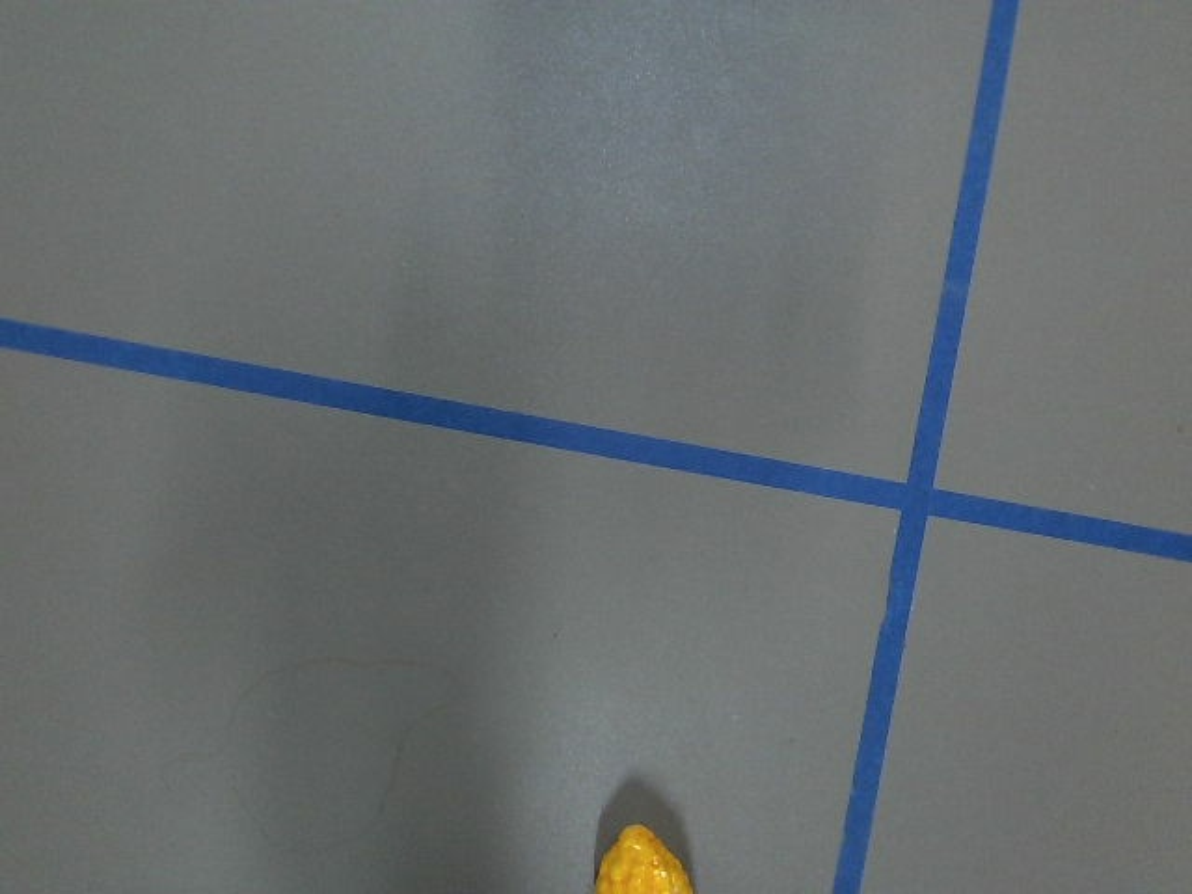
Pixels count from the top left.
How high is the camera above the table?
30.9 cm
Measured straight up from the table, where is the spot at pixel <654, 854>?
2.5 cm
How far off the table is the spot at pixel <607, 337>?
0.0 cm
